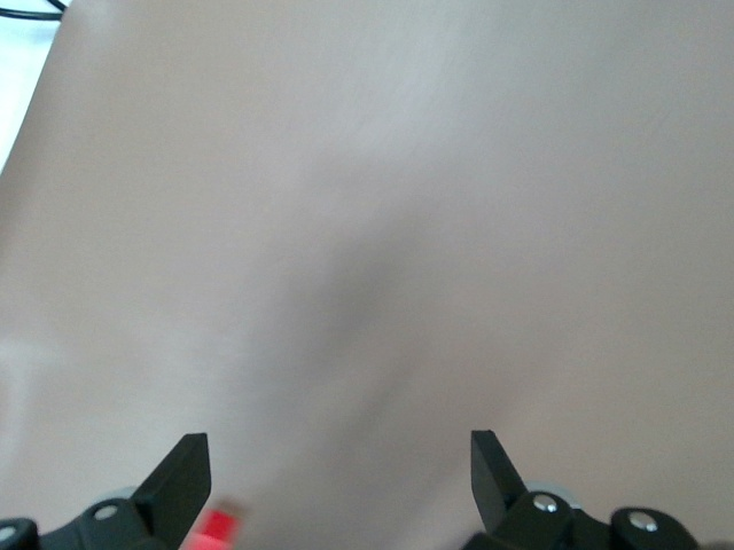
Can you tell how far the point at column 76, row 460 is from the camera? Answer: 49.5 cm
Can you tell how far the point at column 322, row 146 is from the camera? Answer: 39.7 cm
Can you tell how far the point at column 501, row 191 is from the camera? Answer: 40.5 cm
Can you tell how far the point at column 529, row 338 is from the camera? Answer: 44.3 cm
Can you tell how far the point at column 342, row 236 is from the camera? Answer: 41.9 cm
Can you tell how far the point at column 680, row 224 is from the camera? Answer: 40.8 cm
